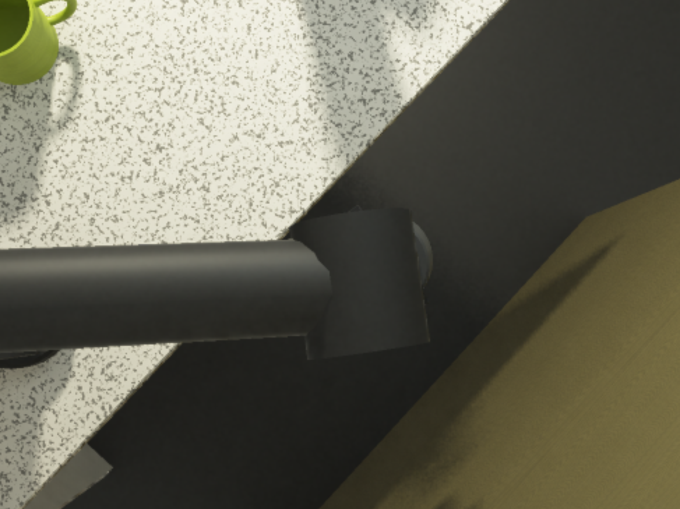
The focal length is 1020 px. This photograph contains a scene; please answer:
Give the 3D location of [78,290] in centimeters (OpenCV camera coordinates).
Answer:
(-16.7, 2.3, 66.5)

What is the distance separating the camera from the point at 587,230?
171.9cm

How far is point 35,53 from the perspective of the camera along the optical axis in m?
1.052

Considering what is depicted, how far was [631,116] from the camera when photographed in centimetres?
187.3

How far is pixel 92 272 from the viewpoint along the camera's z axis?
0.670 m

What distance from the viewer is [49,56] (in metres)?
1.090

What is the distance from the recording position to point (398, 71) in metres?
1.128

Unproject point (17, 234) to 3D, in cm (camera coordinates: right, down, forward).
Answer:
(-34.0, -2.0, 109.8)

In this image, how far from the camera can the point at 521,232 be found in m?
1.848

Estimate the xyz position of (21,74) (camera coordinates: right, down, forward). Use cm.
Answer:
(-32.7, -18.6, 107.6)

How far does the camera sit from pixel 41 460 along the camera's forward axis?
3.546 ft

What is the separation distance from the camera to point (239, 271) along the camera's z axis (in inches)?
27.11
